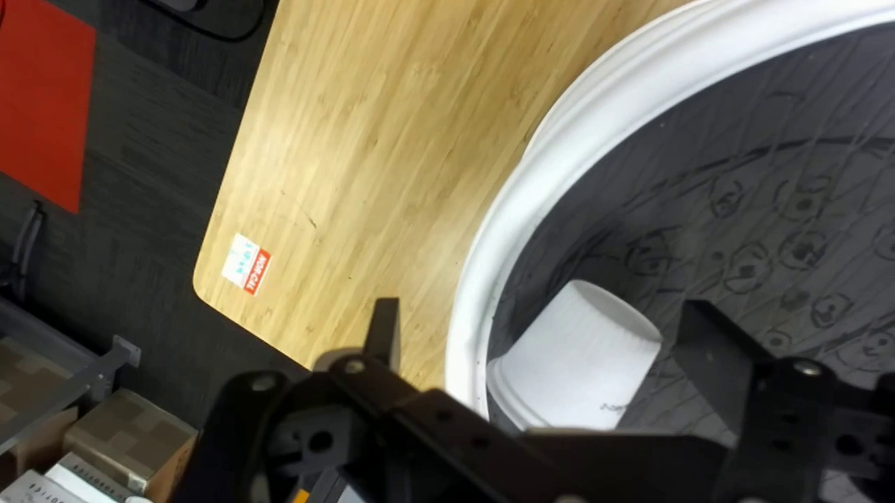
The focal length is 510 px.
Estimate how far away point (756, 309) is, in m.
0.173
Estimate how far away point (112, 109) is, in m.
1.401
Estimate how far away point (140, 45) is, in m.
1.297
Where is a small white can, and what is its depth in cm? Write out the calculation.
Pixel: (576, 356)
Edge pixels: (532, 323), (623, 413)
Span in the image = √((623 - 532)² + (413 - 323)²) = 128 px
Real span ≈ 3.9 cm
Distance = focal length × real span / span in the image = 510 × 3.9 / 128 = 15.5 cm
